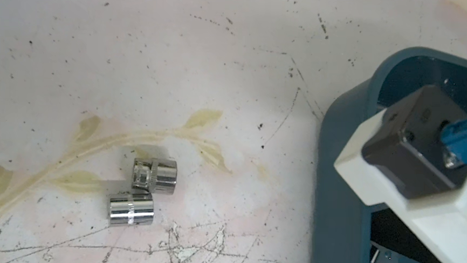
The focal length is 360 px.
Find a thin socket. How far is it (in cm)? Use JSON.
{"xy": [155, 173], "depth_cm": 21.3}
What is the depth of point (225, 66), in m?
0.256
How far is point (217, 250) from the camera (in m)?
0.238
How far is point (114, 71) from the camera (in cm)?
23.0
